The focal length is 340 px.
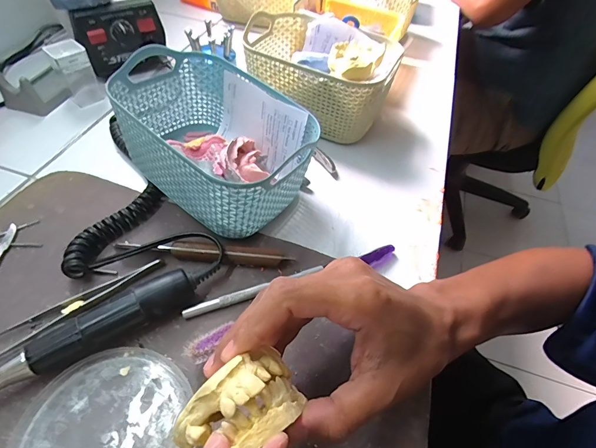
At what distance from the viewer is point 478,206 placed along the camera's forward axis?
51.19 inches

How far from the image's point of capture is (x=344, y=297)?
170mm

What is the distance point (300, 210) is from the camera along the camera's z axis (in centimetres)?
33.7

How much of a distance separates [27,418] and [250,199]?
0.642 ft

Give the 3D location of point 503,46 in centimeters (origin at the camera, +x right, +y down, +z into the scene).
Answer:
(51.0, -43.9, 85.3)

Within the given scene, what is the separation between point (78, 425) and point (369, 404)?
177 mm

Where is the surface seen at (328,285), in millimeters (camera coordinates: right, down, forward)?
(15, 31, 172)

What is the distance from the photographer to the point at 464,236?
1.26 meters

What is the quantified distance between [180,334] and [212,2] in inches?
22.34

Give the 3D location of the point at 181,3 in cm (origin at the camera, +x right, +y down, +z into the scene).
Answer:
(-20.4, -38.4, 60.0)

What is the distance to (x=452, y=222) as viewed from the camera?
1248 mm

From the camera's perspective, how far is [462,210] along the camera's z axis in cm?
127.7

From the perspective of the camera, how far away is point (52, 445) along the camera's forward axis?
0.20 meters

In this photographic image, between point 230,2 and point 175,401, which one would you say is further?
point 230,2

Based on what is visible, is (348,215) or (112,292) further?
(348,215)

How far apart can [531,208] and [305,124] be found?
4.579 feet

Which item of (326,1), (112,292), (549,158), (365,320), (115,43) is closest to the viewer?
(365,320)

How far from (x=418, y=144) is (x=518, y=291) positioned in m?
0.21

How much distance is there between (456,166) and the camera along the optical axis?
124.4 cm

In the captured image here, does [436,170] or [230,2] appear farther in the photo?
[230,2]

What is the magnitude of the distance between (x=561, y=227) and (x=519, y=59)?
88.2 cm

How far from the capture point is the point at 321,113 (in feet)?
1.22

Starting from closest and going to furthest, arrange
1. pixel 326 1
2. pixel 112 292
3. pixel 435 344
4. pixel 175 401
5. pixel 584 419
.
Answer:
pixel 435 344, pixel 175 401, pixel 112 292, pixel 584 419, pixel 326 1
